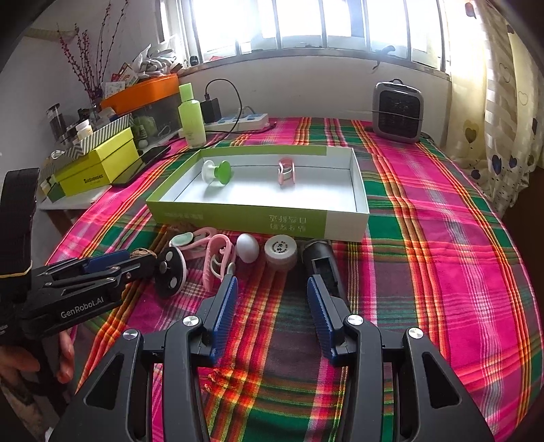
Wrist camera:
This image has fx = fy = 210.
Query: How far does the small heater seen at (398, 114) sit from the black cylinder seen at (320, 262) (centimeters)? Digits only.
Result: 39.9
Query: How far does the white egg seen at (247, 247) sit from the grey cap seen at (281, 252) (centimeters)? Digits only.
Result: 2.8
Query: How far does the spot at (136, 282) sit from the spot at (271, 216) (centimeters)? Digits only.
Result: 15.4
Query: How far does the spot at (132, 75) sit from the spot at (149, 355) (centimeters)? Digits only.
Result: 72.0
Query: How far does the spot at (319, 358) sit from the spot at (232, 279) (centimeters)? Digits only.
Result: 8.0
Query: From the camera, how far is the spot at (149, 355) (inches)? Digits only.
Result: 2.4
